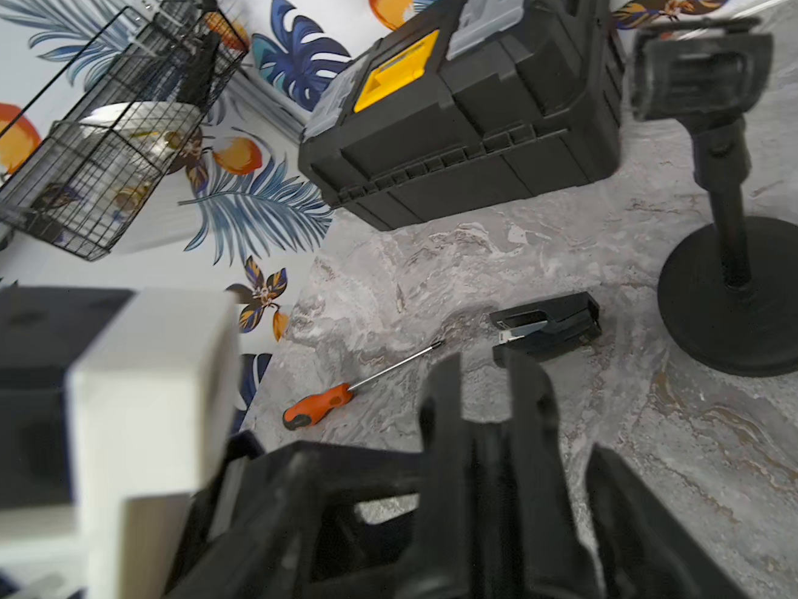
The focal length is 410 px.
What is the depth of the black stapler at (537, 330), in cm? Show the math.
Real size ≈ 9.8 cm
Edge pixels: (498, 339), (598, 317)
Apparent size = √((598 - 498)² + (339 - 317)²) = 102 px
Depth = focal length × real size / apparent size = 410 × 9.8 / 102 = 39.4 cm
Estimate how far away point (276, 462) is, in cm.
12.3
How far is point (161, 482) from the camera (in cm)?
8.1
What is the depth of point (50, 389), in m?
0.072
